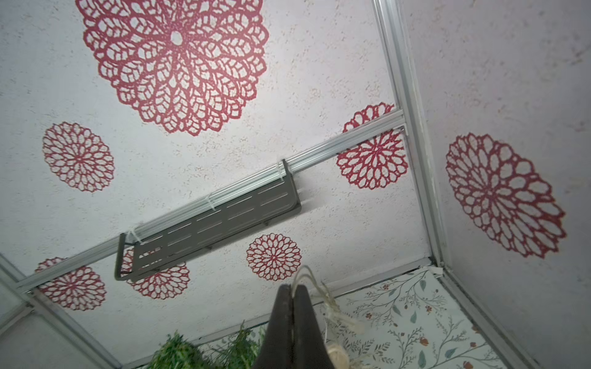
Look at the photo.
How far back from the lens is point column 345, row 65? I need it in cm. 45.8 cm
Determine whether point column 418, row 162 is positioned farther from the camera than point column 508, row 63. yes
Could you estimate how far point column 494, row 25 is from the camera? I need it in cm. 24.3 cm
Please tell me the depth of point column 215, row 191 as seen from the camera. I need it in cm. 54.1 cm
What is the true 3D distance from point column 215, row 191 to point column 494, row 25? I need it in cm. 56.7 cm
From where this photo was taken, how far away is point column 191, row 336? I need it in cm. 74.3 cm
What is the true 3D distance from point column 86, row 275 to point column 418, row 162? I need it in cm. 101.9 cm
